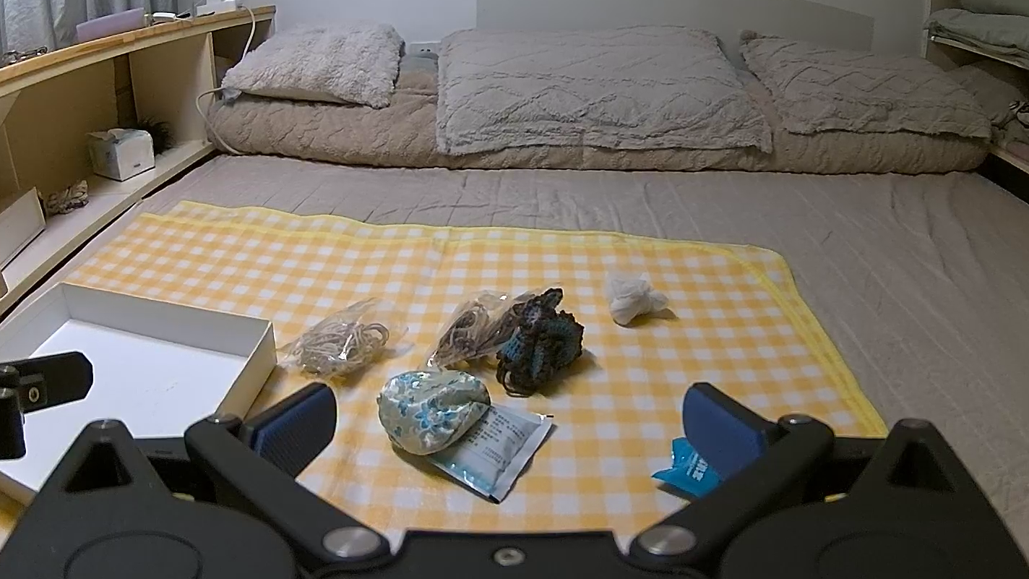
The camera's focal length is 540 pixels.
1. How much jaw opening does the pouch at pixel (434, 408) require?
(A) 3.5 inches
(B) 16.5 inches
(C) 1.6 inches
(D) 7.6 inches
(A) 3.5 inches
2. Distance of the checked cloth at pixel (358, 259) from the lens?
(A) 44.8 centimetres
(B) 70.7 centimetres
(B) 70.7 centimetres
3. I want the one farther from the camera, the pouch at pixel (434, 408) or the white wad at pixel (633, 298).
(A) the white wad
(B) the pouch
(A) the white wad
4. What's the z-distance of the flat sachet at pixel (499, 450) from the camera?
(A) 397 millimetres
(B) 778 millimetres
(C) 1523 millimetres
(A) 397 millimetres
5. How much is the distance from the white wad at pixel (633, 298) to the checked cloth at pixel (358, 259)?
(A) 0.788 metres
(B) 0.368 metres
(B) 0.368 metres
